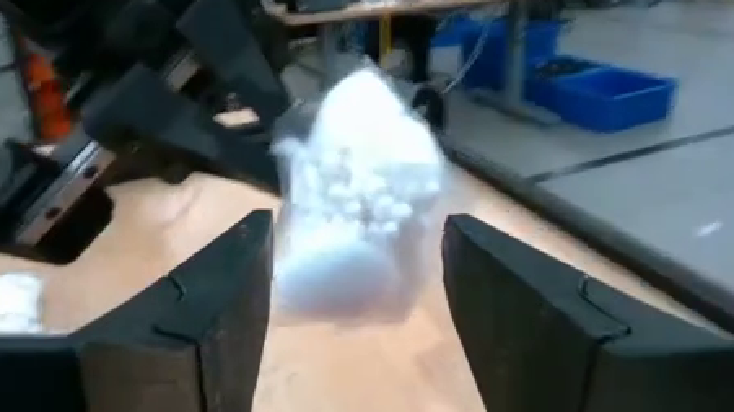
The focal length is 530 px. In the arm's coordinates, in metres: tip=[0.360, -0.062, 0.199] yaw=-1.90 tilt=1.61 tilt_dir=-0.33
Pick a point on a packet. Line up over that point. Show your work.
Packet: pixel (349, 186)
Going straight down, the gripper lands: below the image
Gap right in the image ≈ 0.000 m
Gap up in the image ≈ 0.024 m
Image right, in the arm's axes = (cos(yaw), sin(yaw)) = (cos(-1.90), sin(-1.90)) = (-0.323, -0.946)
Image up, in the arm's axes = (-sin(yaw), cos(yaw)) = (0.946, -0.323)
Move = gap right × image right + gap up × image up = 0.000 × (-0.323, -0.946) + 0.024 × (0.946, -0.323) = (0.023, -0.008) m
Target = tip + move = (0.360, -0.062) + (0.023, -0.008) = (0.383, -0.070) m
Distance to move = √(0.023² + (-0.008)²) = 0.024 m
Lined up before moving (within 0.02 m)? 0.024 ≥ 0.02, so no
